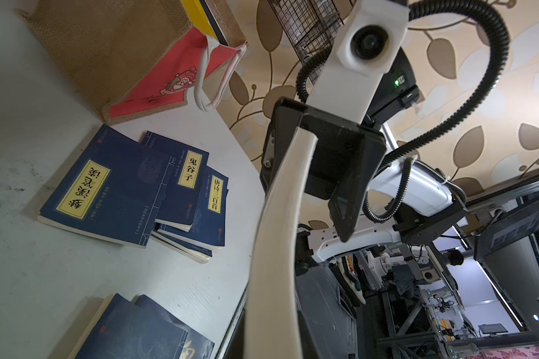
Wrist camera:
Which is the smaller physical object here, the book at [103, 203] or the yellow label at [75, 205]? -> The yellow label
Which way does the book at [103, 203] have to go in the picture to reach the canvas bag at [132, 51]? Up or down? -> Up
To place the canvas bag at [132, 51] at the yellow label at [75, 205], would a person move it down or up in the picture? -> Down
